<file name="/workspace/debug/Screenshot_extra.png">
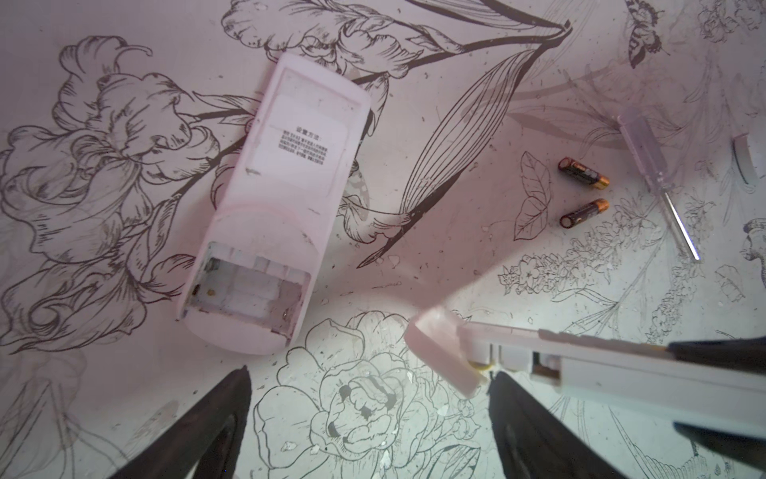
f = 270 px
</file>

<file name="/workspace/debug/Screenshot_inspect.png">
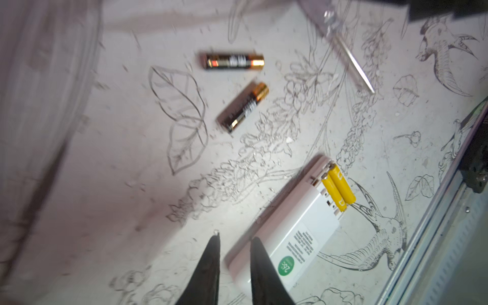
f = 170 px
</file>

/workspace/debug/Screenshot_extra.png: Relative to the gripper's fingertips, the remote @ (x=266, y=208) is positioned 49 mm to the left, 38 mm up and 64 mm forward.
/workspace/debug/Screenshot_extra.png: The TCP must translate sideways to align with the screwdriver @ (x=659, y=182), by 258 mm to the right.
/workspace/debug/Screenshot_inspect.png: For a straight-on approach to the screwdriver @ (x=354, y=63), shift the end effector 118 mm to the right and 83 mm up.
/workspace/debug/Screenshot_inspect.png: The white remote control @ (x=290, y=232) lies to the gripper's right.
